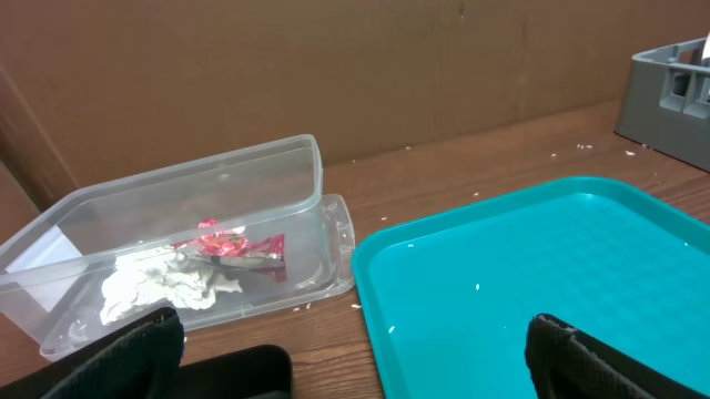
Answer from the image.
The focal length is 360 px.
Point column 60, row 124 — depth (inches)? Answer in a sentence.
I'd say 22.3 inches.
depth of the teal tray located at column 533, row 266
[inches] Tell me briefly.
Looks like 12.7 inches.
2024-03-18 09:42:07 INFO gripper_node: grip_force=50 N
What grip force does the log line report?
The log line reports a grip force of 50 N.
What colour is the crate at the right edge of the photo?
Grey
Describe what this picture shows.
A clear plastic container holding crumpled white paper and a shiny red wrapper sits beside a flat blue-green tray on a brown wood-grain surface, with part of a grey crate at the right and black gripper parts along the bottom edge.
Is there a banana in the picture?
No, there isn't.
